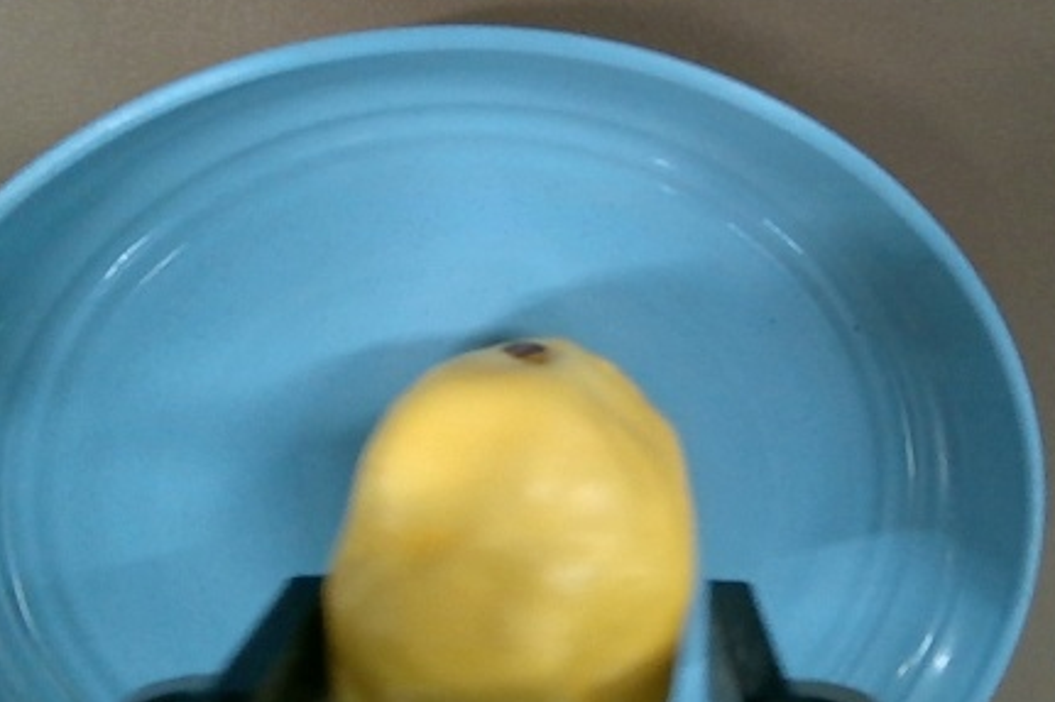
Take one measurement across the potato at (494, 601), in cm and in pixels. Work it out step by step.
Physical span ≈ 5.1 cm
Endpoints: (324, 601), (691, 601)
Apparent span = 691 - 324 = 367 px
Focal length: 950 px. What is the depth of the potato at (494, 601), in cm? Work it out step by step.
Depth = focal length * physical span / apparent span = 950 * 5.1 / 367 = 13.2 cm
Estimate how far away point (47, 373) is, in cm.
15.5
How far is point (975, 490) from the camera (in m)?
0.170
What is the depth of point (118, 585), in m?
0.175
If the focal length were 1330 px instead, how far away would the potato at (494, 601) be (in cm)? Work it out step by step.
Depth = focal length * physical span / apparent span = 1330 * 5.1 / 367 = 18.5 cm
